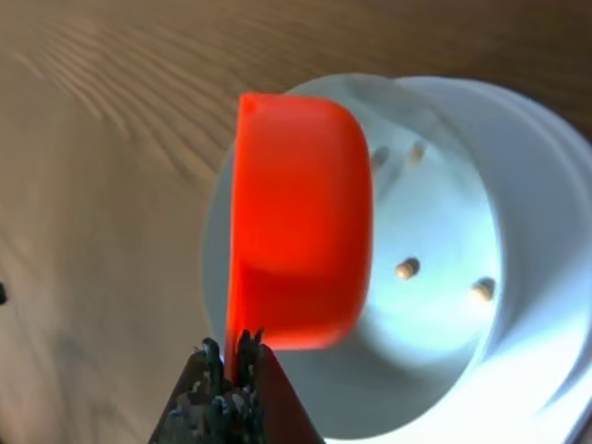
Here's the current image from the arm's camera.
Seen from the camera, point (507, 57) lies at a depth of 23.0cm.
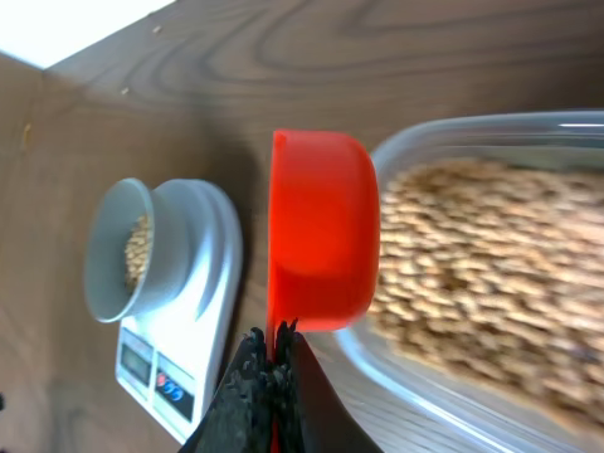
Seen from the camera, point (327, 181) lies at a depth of 10.9cm.
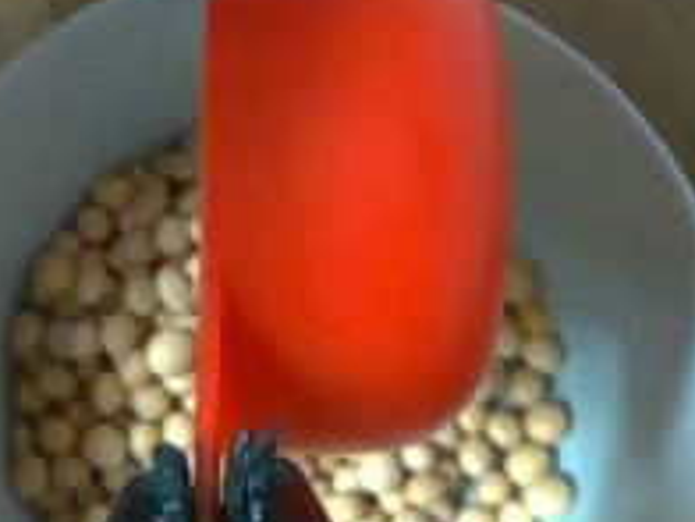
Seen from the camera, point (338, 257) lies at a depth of 10.6cm.
